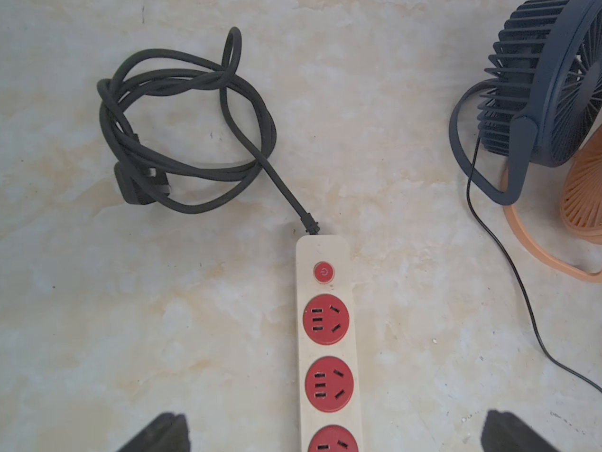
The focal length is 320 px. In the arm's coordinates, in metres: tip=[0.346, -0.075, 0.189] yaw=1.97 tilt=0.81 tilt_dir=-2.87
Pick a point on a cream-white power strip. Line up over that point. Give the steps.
Cream-white power strip: pixel (328, 368)
Spot straight below the gripper: (297, 381)
Error right in the image: about 0.023 m
Error up in the image: about 0.008 m
Image right, in the arm's axes = (cos(yaw), sin(yaw)) = (cos(1.97), sin(1.97)) = (-0.389, 0.921)
Image up, in the arm's axes = (-sin(yaw), cos(yaw)) = (-0.921, -0.389)
Move = error right * image right + error up * image up = 0.023 * (-0.389, 0.921) + 0.008 * (-0.921, -0.389) = (-0.016, 0.018) m
Goal = tip + move = (0.346, -0.075) + (-0.016, 0.018) = (0.330, -0.057) m
Length of the move = sqrt((-0.016)^2 + 0.018^2) = 0.024 m
Lined up before the move (within 0.02 m)? 0.024 >= 0.02, so no
